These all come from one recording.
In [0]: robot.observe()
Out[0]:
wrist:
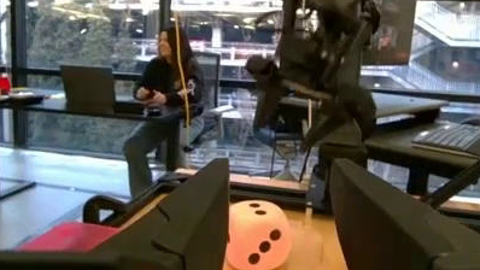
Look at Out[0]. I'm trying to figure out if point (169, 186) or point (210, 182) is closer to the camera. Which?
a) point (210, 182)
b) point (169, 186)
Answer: a
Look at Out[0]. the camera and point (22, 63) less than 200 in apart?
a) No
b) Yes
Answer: b
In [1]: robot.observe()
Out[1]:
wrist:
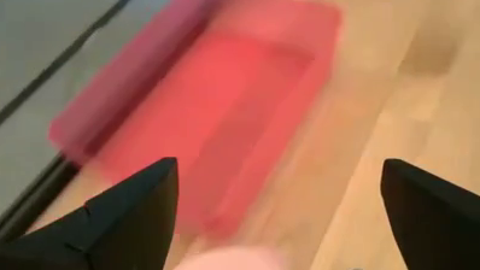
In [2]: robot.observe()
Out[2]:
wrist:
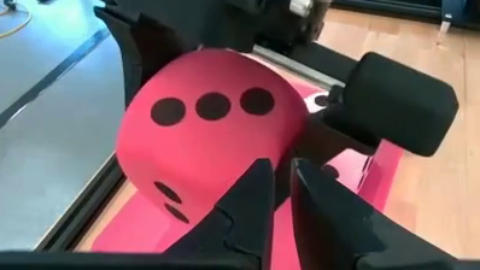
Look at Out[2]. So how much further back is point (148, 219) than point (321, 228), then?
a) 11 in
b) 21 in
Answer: a
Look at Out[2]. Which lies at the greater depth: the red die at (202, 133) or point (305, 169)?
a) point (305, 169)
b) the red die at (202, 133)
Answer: b
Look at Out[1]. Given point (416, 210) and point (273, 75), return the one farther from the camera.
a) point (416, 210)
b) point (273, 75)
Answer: b
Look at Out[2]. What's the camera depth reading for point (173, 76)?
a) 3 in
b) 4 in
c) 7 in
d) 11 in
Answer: c
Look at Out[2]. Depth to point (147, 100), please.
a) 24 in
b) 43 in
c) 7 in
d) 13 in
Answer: c
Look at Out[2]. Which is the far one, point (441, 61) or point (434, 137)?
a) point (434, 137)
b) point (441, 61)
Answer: b
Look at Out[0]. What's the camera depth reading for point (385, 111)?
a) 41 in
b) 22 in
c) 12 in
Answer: a
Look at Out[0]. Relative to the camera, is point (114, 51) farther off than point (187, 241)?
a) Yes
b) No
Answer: a
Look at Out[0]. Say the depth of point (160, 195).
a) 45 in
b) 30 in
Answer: b
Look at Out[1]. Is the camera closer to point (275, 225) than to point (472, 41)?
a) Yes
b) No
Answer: a
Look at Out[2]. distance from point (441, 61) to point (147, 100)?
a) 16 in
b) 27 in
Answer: a
